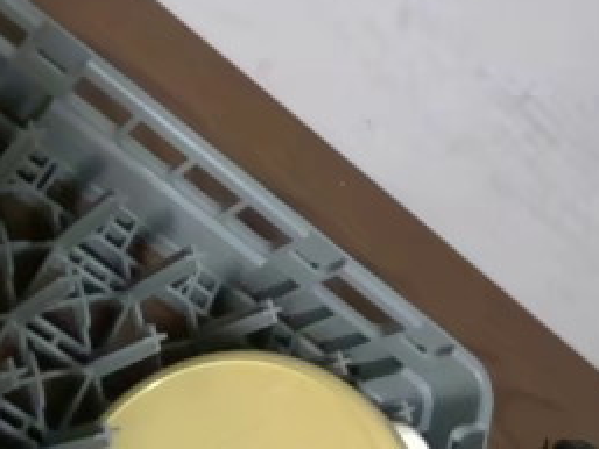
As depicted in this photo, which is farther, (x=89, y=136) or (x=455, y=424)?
(x=455, y=424)

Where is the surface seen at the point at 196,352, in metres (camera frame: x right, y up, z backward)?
(-0.065, -0.079, -0.467)

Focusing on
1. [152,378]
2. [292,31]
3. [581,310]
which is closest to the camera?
[152,378]

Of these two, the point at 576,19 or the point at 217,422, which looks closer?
the point at 217,422

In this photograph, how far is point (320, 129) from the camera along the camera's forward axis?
62.6 cm

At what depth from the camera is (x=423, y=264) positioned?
65.5 cm

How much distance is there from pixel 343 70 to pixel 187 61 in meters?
0.117

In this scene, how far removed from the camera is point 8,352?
39.9 centimetres

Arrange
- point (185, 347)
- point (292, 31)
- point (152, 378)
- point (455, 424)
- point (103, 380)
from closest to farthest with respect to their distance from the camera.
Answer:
point (152, 378) → point (103, 380) → point (185, 347) → point (455, 424) → point (292, 31)

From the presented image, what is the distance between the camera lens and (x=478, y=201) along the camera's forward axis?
0.637 metres

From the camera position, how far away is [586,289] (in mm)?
679

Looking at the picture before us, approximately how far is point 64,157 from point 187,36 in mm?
176

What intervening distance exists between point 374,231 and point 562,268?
0.165 metres

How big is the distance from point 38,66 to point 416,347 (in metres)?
0.290

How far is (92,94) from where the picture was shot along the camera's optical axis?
1.368 ft

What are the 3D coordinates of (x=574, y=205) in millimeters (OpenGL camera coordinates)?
(206, 15, -613)

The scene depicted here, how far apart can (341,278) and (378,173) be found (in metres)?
0.200

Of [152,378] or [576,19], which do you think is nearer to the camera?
[152,378]

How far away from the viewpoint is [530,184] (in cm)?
60.9

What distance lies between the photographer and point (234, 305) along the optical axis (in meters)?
0.490

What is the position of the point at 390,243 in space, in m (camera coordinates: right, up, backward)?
(0.071, -0.015, -0.640)

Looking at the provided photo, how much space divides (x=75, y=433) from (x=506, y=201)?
39.3cm

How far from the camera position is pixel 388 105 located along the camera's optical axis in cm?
58.9
